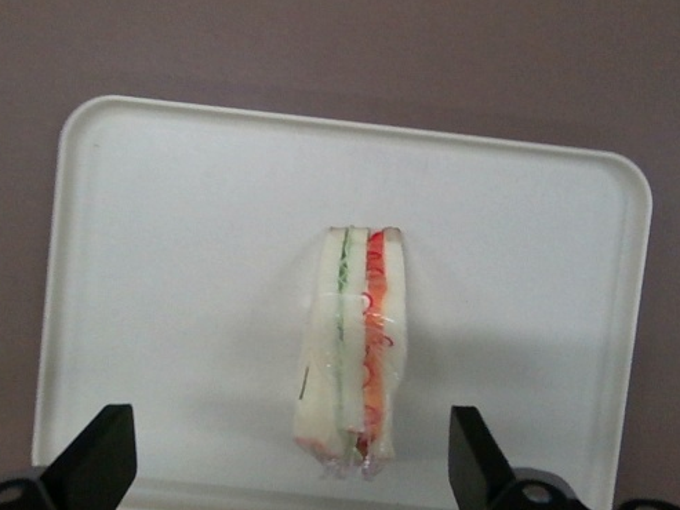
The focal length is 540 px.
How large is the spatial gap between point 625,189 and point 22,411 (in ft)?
1.343

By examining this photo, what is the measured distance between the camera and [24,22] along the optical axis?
1.081 ft

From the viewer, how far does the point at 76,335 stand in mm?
340

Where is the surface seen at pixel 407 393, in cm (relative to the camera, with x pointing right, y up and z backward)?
(4.3, -8.8, -34.3)

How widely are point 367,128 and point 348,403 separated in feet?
0.539

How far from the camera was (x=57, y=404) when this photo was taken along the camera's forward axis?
0.342 metres

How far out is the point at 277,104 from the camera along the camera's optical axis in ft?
1.096

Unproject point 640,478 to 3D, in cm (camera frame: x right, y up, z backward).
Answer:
(19.3, -14.4, -34.7)

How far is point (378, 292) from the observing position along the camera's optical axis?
288mm

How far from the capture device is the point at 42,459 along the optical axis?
13.51 inches

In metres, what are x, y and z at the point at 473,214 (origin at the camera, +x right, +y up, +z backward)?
(0.084, 0.026, -0.336)

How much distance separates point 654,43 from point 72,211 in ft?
1.251

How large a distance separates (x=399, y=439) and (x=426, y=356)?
0.185 feet

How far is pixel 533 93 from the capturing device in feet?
1.092

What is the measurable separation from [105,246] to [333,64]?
18.4cm

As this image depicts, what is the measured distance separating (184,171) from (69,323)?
0.398 feet

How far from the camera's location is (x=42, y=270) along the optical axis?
13.35 inches

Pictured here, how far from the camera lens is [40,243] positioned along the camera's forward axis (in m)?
0.338
